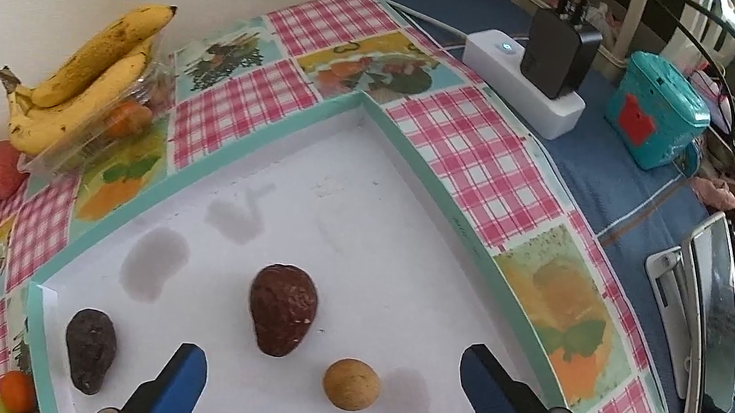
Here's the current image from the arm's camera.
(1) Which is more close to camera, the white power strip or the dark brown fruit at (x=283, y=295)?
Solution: the dark brown fruit
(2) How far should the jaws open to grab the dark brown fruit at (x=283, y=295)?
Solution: 3.1 cm
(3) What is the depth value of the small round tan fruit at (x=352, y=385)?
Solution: 13.7 cm
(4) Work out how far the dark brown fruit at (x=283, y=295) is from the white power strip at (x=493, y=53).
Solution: 24.7 cm
